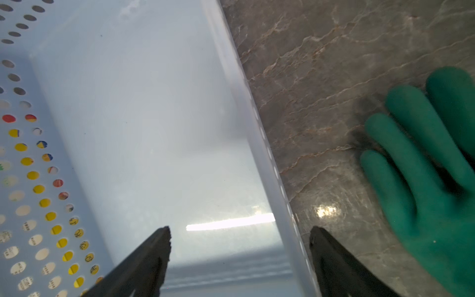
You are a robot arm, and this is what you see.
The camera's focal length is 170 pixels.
**Question:** how far should the hand go to the side and up or down to be in front of the green glove seen at column 424, row 159
**Answer:** 116 mm right; 34 mm up

**Question:** How far is the green glove seen at column 424, row 159 in front of your fingers, counting only the direction they point?
**Answer:** Roughly 27 mm

